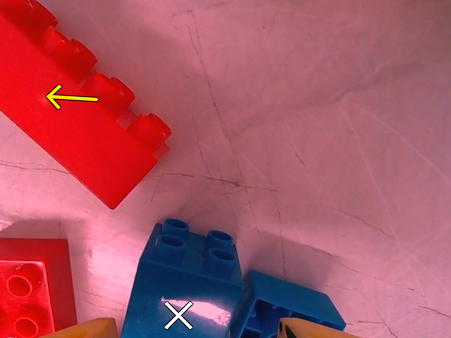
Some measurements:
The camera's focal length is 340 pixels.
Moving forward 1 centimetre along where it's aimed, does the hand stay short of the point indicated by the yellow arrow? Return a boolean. true
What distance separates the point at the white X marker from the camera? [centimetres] approx. 9.9 centimetres
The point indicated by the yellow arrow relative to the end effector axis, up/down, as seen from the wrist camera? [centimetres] 6.0 centimetres up
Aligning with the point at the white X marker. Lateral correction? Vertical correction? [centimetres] 0.5 centimetres left / 0.0 centimetres up
